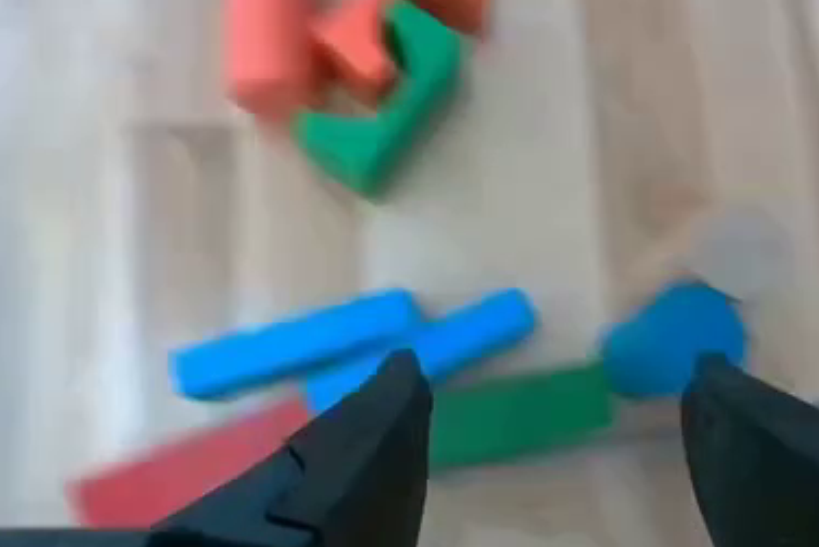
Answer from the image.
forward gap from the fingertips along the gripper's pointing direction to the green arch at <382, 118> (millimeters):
139
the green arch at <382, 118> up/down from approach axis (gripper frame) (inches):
0.9 up
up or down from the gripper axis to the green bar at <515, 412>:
down
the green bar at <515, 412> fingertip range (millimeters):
125
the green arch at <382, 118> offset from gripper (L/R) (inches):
1.8 left
